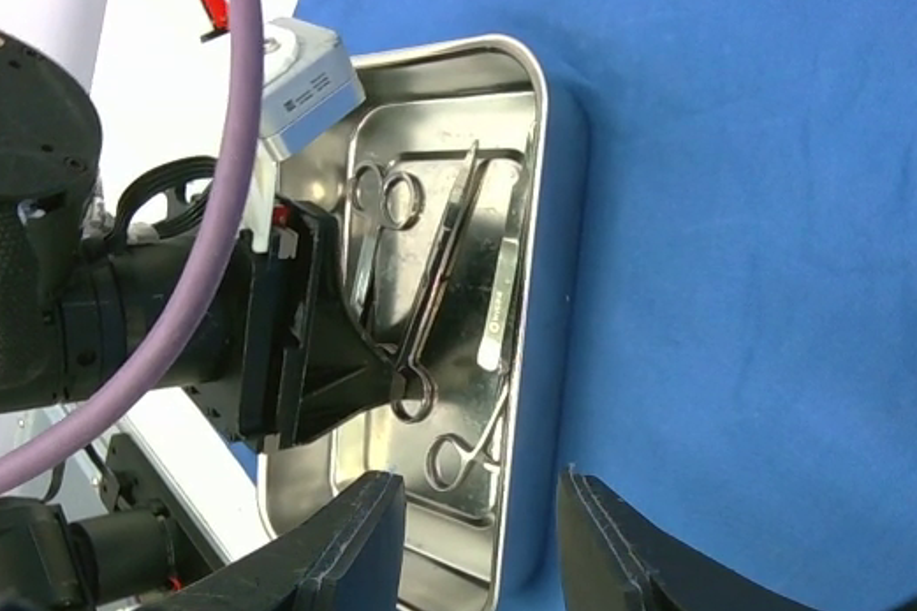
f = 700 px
| the tray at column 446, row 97 lateral displacement from the jaws | Left by 0.5 in |
| the tray forward offset from the jaw tips along the tool axis | 8.9 in |
